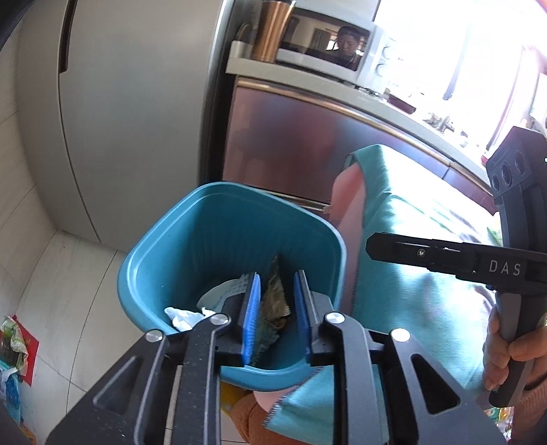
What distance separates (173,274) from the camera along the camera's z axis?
0.238m

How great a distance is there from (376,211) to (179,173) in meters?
0.476

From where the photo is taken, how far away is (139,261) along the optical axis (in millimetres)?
170

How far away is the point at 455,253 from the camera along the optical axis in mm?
98

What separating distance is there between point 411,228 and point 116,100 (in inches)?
25.27

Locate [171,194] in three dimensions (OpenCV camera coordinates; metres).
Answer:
(-0.292, -0.081, 0.566)

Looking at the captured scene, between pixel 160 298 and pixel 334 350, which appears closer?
pixel 334 350

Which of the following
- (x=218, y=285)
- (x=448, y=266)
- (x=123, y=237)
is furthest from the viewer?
(x=123, y=237)

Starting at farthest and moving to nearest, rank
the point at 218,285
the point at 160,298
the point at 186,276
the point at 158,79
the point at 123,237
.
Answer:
the point at 123,237, the point at 158,79, the point at 218,285, the point at 186,276, the point at 160,298

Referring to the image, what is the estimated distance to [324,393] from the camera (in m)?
0.108

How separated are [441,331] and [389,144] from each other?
21.80 inches

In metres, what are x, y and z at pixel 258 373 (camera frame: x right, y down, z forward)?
(-0.010, 0.102, 0.120)

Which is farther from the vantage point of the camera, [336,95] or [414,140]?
[414,140]

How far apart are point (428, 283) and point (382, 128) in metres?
0.495

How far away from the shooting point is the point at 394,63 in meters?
0.510

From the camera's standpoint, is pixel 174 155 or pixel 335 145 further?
pixel 335 145

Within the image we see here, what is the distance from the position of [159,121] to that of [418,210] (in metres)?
0.540

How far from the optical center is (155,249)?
19.3cm

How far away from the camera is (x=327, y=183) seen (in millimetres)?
639

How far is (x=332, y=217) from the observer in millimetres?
544

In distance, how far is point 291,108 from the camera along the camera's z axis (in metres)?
0.489

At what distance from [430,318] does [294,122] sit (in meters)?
0.518

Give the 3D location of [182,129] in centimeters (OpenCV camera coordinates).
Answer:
(-21.3, -21.5, 43.8)
